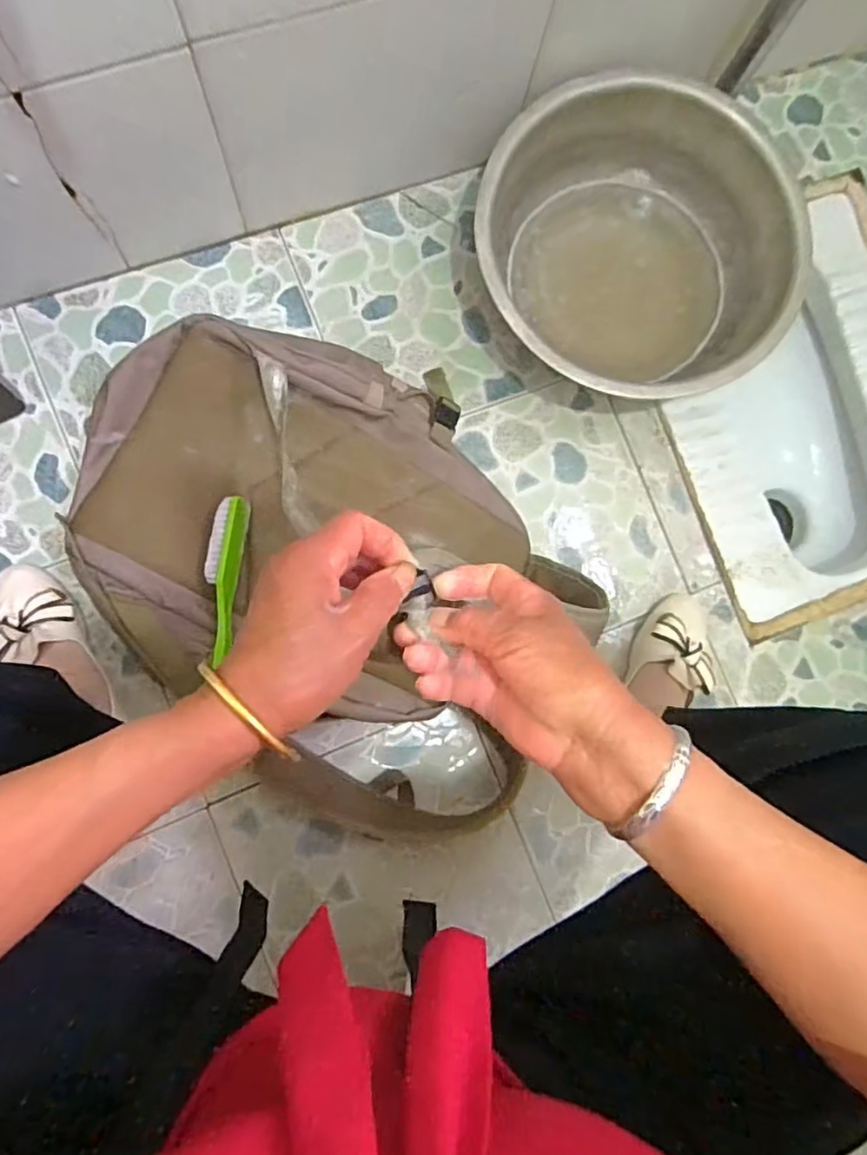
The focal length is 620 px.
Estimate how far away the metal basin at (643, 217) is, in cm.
70.2
